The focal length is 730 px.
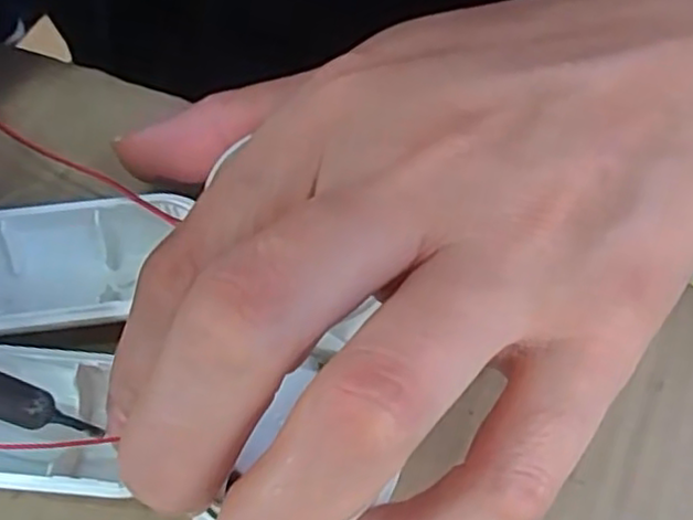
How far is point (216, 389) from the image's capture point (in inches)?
3.91

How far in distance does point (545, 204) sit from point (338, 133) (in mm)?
37

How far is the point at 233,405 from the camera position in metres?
0.10

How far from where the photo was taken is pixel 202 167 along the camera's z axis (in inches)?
6.82

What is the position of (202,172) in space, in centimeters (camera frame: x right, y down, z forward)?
(-3.3, -1.9, 17.4)

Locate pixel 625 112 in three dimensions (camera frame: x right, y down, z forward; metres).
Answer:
(0.051, -0.026, 0.136)

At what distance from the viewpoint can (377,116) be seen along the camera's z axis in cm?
12.8

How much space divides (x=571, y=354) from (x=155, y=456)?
0.222 feet

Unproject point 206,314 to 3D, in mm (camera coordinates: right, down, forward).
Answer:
(-19, 8, 99)

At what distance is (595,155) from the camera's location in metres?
0.13

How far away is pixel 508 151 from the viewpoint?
0.12m

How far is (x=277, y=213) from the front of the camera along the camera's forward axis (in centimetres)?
12.9

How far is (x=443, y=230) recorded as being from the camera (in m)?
0.12

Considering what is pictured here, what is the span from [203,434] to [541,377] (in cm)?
5.4

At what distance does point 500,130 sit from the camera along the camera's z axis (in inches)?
4.99

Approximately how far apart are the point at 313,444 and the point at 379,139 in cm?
5.4

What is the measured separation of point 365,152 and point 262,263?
32 millimetres

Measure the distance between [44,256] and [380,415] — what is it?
114mm
